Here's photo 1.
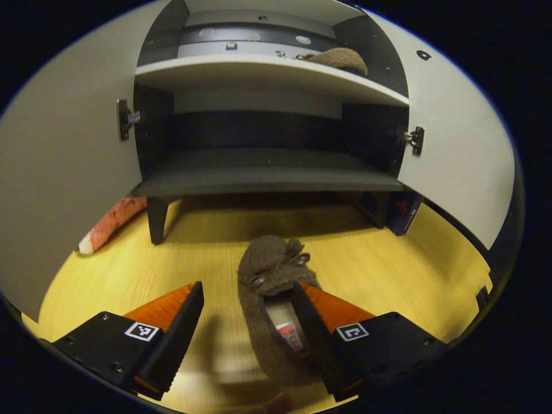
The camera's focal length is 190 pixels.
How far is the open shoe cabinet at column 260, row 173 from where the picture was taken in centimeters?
26.2
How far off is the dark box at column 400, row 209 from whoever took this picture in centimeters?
33.4
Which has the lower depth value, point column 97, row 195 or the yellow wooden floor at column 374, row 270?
point column 97, row 195
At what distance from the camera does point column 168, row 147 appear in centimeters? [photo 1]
34.7
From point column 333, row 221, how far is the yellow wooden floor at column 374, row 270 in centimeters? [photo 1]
15.1
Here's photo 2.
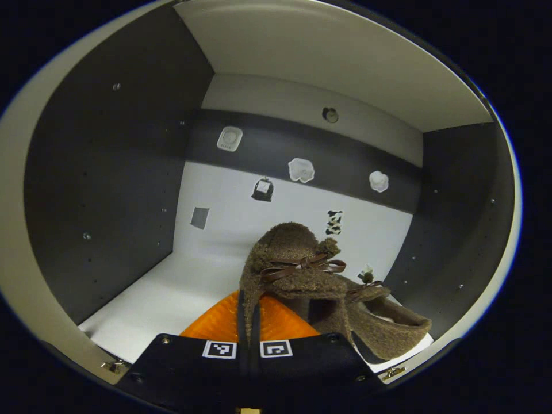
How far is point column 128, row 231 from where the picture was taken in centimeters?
16.7
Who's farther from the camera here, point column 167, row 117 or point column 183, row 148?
point column 183, row 148
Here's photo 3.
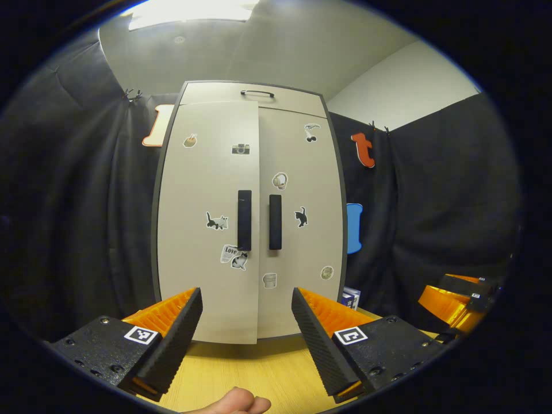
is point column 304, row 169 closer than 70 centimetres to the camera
Yes
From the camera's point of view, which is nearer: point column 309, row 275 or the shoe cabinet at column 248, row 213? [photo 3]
shoe cabinet at column 248, row 213
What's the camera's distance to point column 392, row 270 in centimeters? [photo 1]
25.7
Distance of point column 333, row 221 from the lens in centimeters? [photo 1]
37.5
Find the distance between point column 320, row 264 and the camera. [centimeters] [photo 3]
45.2
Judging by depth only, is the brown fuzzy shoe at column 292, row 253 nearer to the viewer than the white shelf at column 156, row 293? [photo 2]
Yes
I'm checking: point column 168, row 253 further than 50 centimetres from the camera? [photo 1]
No
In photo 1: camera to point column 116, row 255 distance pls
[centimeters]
21.0
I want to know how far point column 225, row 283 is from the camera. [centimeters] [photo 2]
27.8
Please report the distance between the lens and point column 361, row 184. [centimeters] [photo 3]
96.4
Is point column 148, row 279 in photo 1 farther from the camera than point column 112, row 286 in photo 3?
No
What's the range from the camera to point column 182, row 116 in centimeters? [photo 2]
22.2
